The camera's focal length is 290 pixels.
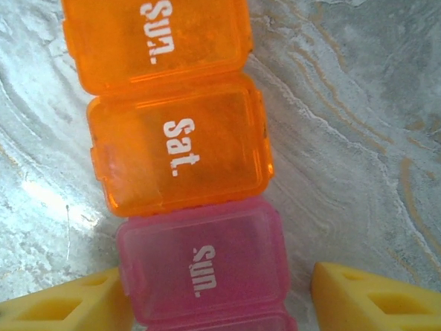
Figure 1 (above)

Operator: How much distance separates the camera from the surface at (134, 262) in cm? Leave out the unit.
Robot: 7.1
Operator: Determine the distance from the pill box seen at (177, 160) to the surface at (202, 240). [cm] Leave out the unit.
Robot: 2.0
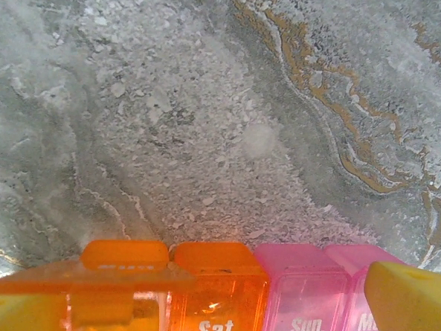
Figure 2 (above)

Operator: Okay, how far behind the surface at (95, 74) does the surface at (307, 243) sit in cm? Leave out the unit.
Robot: 2.9
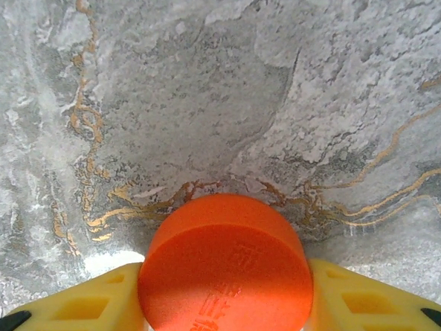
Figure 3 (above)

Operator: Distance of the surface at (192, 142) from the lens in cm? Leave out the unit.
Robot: 8.7
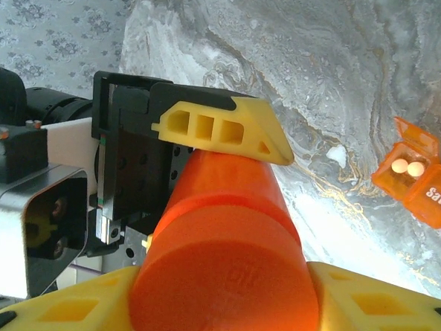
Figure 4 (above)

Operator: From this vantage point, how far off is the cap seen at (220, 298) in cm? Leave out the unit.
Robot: 7.1
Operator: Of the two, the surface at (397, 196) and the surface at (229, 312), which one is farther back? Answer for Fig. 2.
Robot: surface at (397, 196)
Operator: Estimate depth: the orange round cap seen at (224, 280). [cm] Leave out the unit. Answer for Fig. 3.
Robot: 7.9
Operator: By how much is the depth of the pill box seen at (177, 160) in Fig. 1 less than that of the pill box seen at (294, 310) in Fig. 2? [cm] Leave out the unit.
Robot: 2.0
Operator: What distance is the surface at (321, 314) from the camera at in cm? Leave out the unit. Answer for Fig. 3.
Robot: 7.0
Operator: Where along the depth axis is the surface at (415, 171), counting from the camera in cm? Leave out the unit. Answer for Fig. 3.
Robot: 8.6
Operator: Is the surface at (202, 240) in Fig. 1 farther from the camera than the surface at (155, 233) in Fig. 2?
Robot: No.
